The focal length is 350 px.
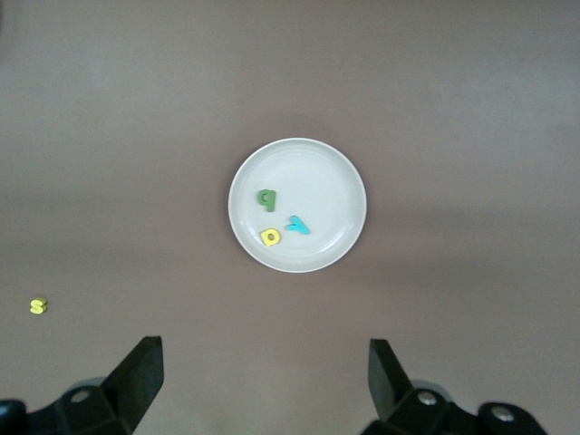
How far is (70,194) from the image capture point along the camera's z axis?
20.87 inches

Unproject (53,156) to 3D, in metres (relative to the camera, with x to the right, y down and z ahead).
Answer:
(-0.355, -0.093, 0.517)

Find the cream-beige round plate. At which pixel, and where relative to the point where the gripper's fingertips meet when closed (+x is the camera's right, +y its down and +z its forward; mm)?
(331,172), offset (67, -127, 348)

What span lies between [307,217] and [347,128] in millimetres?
143

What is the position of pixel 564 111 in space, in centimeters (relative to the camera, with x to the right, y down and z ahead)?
(38.8, -15.4, 49.5)

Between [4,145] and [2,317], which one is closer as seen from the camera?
[4,145]

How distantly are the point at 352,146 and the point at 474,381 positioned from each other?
0.450 meters

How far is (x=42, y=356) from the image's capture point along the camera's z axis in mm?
594

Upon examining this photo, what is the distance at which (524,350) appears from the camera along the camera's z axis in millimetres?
578

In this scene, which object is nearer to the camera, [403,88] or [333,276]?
[403,88]

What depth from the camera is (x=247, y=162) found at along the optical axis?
491mm

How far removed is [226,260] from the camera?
551 millimetres

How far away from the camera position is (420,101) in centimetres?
49.4

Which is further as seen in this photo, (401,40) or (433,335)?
(433,335)

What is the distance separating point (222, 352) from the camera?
0.588 meters

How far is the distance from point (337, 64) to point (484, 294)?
0.422m

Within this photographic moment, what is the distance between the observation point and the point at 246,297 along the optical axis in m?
0.565

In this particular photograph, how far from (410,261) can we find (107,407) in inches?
19.79
